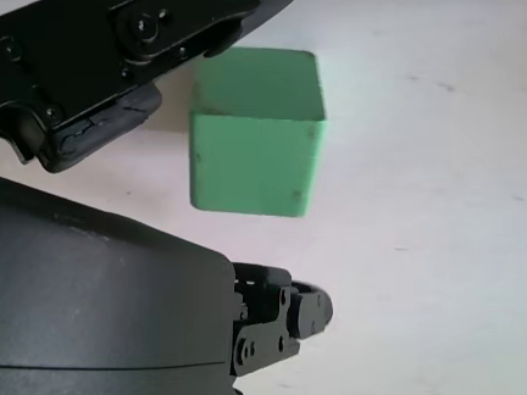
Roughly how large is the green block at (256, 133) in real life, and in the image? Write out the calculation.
Real size ≈ 6.4 cm
Edge pixels: (252, 213), (261, 48)
Apparent size = sqrt((261 - 252)^2 + (213 - 48)^2) = 165 px
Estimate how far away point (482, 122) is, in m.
0.20
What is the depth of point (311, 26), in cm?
18.8
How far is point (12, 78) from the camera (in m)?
0.08
